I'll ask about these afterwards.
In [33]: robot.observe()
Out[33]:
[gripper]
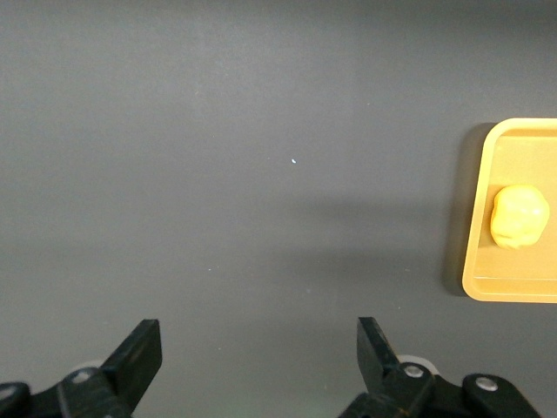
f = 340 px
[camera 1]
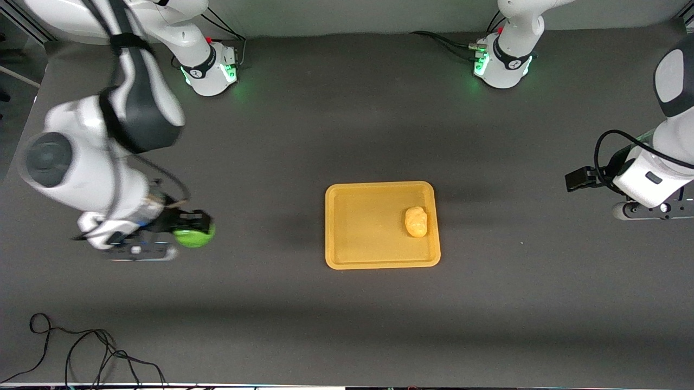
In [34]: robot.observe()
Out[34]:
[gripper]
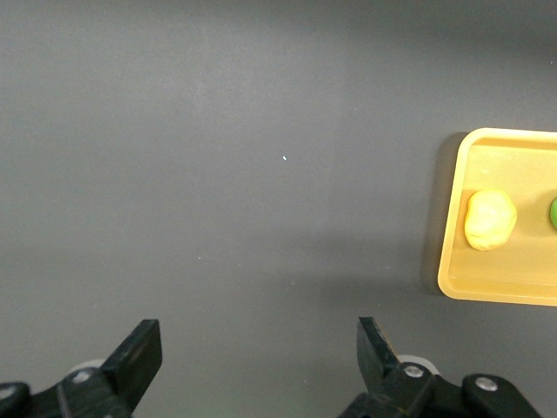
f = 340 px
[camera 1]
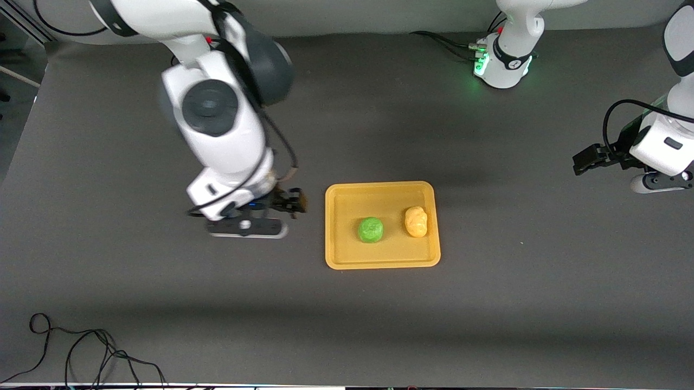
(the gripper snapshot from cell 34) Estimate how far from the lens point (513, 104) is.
About 19.6 inches
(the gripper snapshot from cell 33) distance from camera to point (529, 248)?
About 19.8 inches
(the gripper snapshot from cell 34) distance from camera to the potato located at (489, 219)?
About 18.9 inches
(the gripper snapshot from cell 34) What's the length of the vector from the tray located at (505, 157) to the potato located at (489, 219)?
About 4.2 inches
